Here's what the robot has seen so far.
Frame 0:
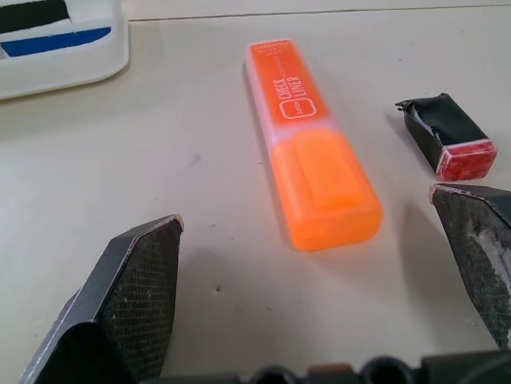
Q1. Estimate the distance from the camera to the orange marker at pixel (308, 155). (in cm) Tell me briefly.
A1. Looks like 11.4 cm.

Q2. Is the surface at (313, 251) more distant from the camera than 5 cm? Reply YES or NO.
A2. YES

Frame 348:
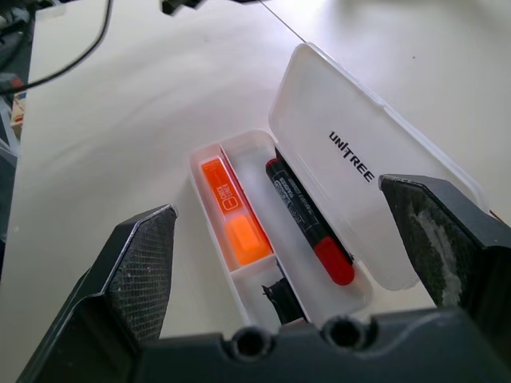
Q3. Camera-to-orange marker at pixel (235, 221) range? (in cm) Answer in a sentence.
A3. Its depth is about 24.4 cm.

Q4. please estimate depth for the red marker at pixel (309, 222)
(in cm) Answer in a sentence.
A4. The depth is 23.8 cm.

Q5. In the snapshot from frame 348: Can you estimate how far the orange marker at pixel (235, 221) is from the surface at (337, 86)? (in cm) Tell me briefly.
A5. roughly 13.0 cm

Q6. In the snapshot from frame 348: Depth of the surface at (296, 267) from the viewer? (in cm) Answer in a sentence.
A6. Its depth is about 23.2 cm.

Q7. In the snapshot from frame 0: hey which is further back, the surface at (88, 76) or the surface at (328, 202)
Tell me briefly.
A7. The surface at (88, 76).

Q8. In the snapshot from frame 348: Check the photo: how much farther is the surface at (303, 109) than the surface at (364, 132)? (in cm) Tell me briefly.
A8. 5.3 cm, approximately.

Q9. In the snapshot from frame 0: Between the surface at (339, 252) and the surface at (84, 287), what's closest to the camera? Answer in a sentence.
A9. The nearer one is the surface at (84, 287).

